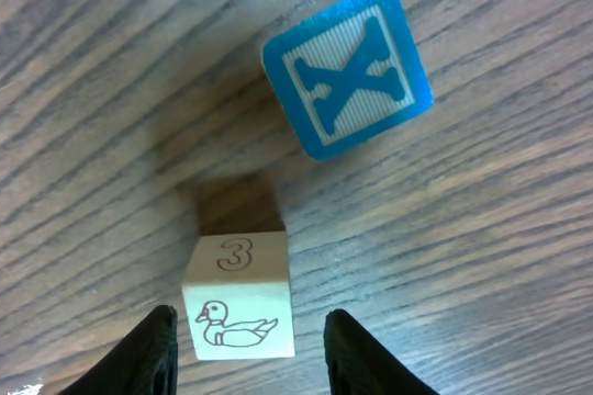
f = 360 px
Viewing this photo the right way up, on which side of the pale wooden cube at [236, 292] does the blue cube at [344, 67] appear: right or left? right
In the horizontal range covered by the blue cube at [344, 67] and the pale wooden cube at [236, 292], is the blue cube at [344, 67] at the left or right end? right
